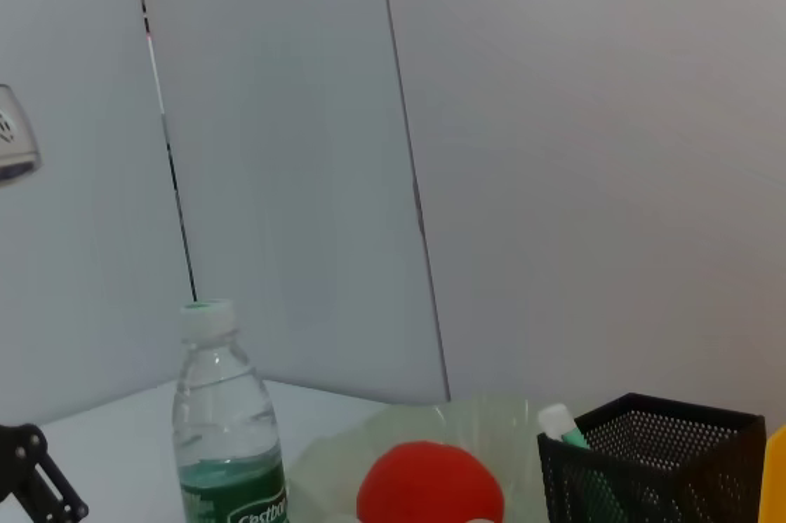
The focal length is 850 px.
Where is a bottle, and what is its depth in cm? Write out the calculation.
Location: (223, 439)
Edges: (172, 421), (273, 408)
Span in pixels = √((273 - 172)² + (421 - 408)²) = 102 px
Real span ≈ 5.7 cm
Depth = focal length · real span / span in pixels = 850 · 5.7 / 102 = 47.5 cm
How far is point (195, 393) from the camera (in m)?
0.478
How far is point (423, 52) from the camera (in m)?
0.733
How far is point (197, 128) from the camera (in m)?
1.009
